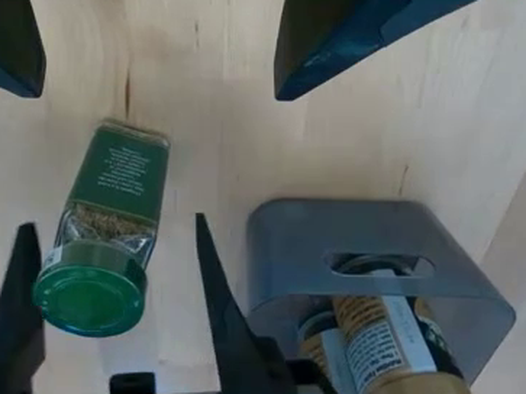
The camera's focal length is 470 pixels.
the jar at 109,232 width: 1.5 in
